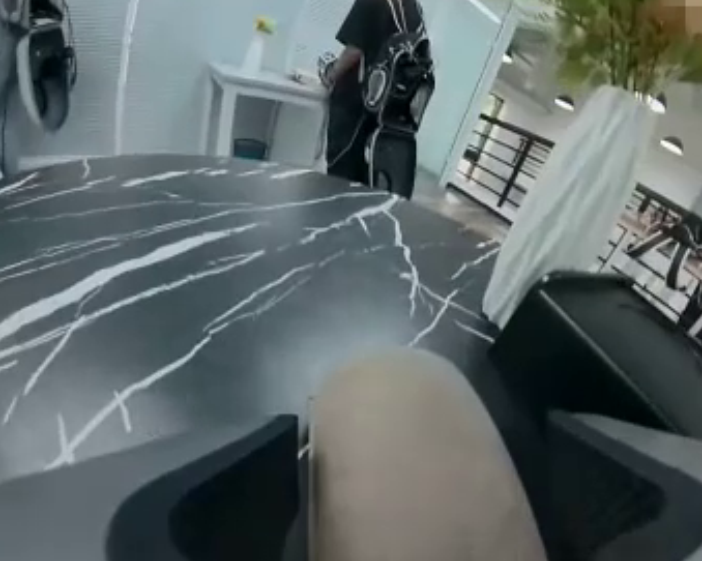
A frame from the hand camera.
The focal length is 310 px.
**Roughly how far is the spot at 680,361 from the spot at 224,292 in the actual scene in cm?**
32.0

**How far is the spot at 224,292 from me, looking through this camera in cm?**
21.8

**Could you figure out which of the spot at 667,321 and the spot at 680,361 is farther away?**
spot at 667,321

